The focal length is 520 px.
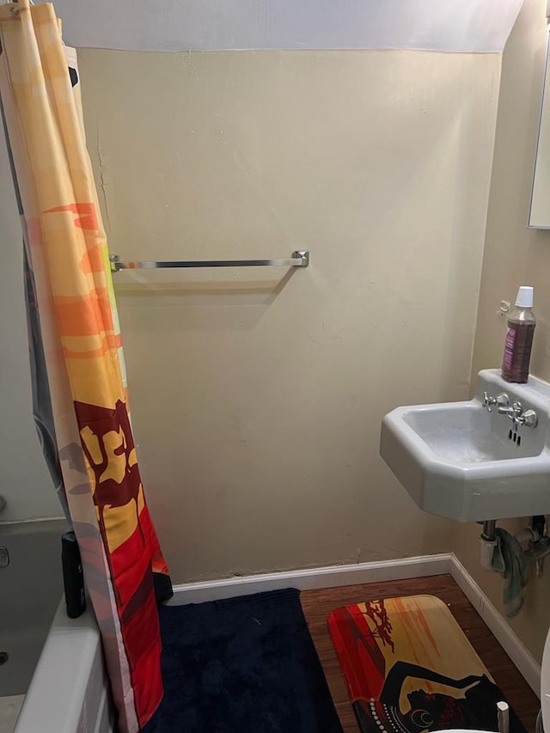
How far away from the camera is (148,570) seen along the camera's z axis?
1.47 metres

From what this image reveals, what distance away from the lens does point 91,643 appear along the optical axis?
4.15 feet

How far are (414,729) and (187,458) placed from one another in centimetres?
103

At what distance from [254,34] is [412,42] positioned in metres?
0.46

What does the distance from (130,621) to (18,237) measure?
1.13m

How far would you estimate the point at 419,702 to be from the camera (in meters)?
1.52

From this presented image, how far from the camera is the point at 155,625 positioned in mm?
1517

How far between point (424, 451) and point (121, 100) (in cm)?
124

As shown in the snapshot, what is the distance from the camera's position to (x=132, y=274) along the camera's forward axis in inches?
62.2

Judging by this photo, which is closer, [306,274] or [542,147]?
[542,147]

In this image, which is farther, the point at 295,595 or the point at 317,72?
the point at 295,595

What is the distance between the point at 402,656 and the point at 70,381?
4.44ft

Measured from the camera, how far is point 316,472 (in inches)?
73.2

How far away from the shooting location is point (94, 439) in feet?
4.09

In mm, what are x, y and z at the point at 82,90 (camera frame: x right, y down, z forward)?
(-534, -763, 1436)

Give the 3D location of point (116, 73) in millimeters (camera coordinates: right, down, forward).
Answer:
(-435, -804, 1425)

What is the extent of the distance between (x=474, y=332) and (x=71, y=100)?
1394mm

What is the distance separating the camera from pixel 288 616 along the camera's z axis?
72.9 inches

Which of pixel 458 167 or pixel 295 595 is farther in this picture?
pixel 295 595

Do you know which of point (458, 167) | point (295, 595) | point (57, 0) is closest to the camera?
point (57, 0)

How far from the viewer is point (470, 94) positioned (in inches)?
61.9

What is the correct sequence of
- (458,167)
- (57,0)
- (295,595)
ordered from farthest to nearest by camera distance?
1. (295,595)
2. (458,167)
3. (57,0)

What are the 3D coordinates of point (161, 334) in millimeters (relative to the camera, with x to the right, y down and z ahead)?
(-358, -101, 1646)
